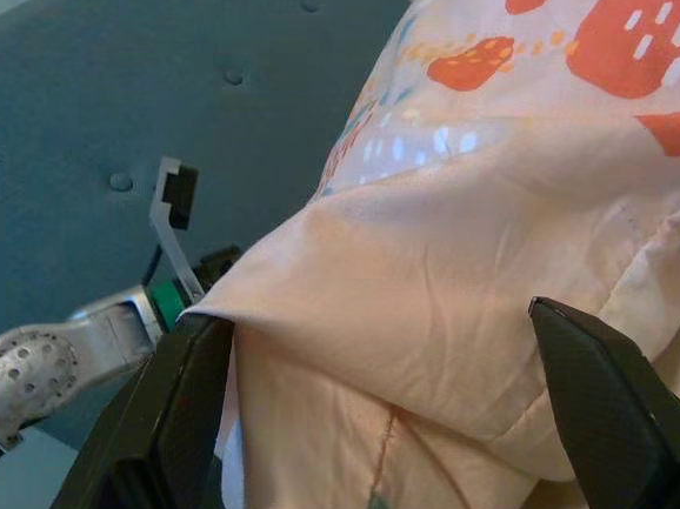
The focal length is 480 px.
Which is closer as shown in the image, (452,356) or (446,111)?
(452,356)

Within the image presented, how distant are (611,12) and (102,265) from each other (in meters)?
0.457

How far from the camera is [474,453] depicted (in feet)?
0.371

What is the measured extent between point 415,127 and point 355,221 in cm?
5.5

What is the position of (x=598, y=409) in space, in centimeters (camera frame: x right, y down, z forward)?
(4.5, 2.7, 8.2)

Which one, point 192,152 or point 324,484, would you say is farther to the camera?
point 192,152

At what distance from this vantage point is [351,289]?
4.19 inches

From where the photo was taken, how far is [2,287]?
0.421 meters

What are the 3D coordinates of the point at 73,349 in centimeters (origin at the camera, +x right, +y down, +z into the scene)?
(-16.6, 5.9, 30.0)

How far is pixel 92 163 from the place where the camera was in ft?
1.630

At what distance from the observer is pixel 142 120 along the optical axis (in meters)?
0.541

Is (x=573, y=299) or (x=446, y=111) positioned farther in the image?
(x=446, y=111)

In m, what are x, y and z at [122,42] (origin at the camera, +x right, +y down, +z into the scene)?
(-0.254, -0.248, 0.561)

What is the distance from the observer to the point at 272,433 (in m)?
0.100

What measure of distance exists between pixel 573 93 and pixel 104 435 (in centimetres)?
13.8

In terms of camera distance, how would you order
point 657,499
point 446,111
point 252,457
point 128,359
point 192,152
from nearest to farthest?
point 657,499
point 252,457
point 446,111
point 128,359
point 192,152

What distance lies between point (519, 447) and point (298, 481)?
0.170 feet

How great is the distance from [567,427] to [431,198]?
0.057 meters

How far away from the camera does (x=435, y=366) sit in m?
0.106

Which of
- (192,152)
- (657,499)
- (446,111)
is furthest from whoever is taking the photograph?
(192,152)

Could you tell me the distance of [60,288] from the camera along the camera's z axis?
17.41 inches

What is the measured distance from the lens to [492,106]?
0.481 feet

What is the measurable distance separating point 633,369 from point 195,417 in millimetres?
73
